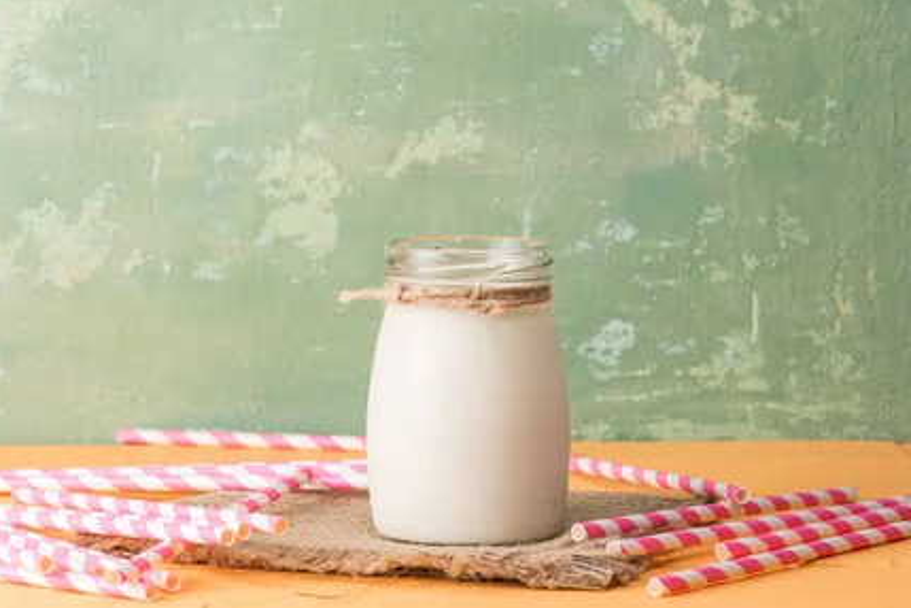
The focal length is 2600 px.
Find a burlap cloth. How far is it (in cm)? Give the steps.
Pixel: (379, 555)
Endpoints: (77, 538), (693, 500)
Span in pixels = √((693 − 77)² + (538 − 500)²) = 617 px
Actual span ≈ 20.6 cm
Depth = focal length × actual span / span in pixels = 2600 × 20.6 / 617 = 86.8 cm
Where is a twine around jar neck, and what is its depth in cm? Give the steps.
Pixel: (457, 296)
Endpoints: (338, 296), (551, 298)
Span in pixels = √((551 − 338)² + (298 − 296)²) = 213 px
Actual span ≈ 7.1 cm
Depth = focal length × actual span / span in pixels = 2600 × 7.1 / 213 = 86.7 cm
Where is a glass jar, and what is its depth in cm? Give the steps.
Pixel: (468, 396)
Endpoints: (468, 237), (470, 543)
Span in pixels = √((470 − 468)² + (543 − 237)²) = 306 px
Actual span ≈ 10.3 cm
Depth = focal length × actual span / span in pixels = 2600 × 10.3 / 306 = 87.5 cm
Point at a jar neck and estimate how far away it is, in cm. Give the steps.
Pixel: (470, 262)
Endpoints: (389, 260), (551, 264)
Span in pixels = √((551 − 389)² + (264 − 260)²) = 162 px
Actual span ≈ 5.5 cm
Depth = focal length × actual span / span in pixels = 2600 × 5.5 / 162 = 88.3 cm
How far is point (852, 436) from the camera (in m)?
1.126
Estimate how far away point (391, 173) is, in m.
1.120
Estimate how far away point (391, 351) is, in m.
0.886
